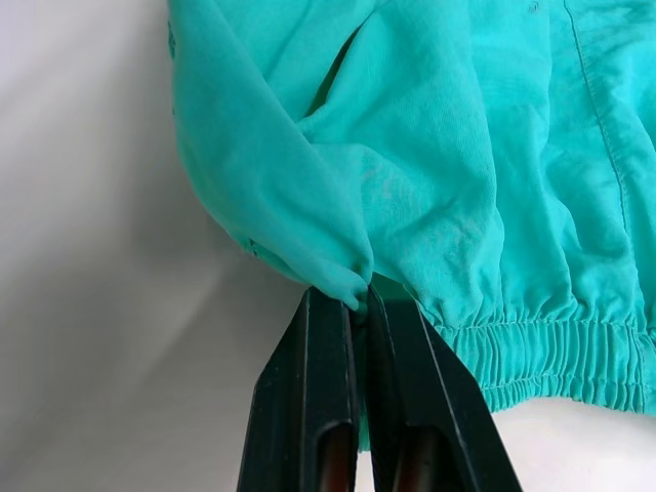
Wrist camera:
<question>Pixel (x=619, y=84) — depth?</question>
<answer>15.9 cm</answer>
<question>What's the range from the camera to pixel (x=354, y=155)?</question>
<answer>10.0 cm</answer>
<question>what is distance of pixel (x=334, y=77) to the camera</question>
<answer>10.8 cm</answer>
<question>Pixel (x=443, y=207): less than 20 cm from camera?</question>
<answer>yes</answer>
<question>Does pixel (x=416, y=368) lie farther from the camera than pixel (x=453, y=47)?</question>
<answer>no</answer>
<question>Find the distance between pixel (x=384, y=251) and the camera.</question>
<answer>10.1 cm</answer>
